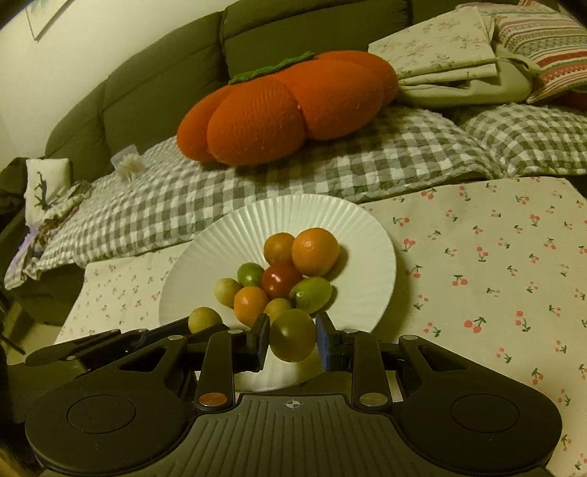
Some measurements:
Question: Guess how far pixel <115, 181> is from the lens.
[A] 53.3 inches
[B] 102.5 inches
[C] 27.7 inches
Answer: C

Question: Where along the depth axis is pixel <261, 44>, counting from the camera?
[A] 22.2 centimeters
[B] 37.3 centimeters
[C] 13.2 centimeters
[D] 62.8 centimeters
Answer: D

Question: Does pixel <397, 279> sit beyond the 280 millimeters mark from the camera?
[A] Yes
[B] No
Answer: B

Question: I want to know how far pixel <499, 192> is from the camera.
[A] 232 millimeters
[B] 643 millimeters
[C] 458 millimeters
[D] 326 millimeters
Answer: A

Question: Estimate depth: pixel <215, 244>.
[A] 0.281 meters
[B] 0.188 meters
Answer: A

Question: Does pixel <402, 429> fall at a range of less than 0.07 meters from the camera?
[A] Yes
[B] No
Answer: A

